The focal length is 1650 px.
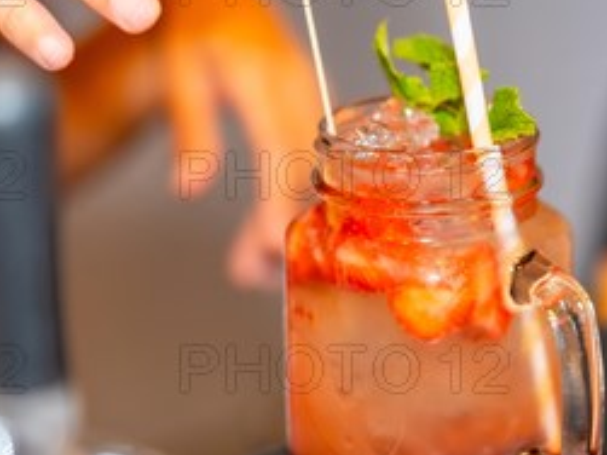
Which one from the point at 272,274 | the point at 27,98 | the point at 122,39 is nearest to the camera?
the point at 272,274

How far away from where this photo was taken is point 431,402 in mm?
685

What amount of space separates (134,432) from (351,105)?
1696 mm

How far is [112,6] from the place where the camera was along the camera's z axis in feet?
2.28

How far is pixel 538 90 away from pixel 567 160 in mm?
194

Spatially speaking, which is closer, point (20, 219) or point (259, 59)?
point (259, 59)

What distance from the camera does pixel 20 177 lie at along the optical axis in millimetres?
1428

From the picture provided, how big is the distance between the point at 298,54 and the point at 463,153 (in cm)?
50

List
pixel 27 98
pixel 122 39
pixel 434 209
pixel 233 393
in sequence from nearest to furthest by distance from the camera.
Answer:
pixel 434 209
pixel 122 39
pixel 27 98
pixel 233 393

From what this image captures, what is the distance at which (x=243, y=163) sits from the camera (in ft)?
8.34

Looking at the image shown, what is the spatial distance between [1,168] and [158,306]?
1122 mm

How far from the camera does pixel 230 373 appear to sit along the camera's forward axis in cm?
255

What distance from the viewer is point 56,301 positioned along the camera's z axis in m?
1.47

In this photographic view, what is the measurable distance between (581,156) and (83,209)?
0.99 meters

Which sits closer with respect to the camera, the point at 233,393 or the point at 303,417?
the point at 303,417

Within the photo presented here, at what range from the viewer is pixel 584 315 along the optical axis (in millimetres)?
668

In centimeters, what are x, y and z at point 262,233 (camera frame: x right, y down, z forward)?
(-2, 0, 101)

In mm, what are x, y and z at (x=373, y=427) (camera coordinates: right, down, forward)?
(30, 85, 699)

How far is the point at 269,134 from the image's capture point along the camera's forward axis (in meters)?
1.10

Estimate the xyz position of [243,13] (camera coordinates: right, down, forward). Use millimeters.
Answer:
(-42, -149, 1157)

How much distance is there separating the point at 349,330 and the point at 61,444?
0.41 meters

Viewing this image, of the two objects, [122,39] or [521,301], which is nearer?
[521,301]

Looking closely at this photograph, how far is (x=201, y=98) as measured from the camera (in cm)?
114
